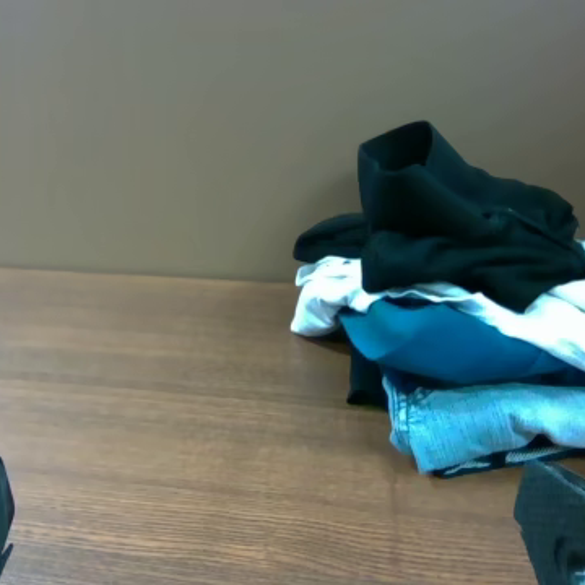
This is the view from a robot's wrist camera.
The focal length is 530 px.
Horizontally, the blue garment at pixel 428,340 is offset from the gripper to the right.
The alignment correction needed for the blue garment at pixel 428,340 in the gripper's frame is 10 cm right and 10 cm down.
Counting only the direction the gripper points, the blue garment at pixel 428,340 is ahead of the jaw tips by 23 cm.
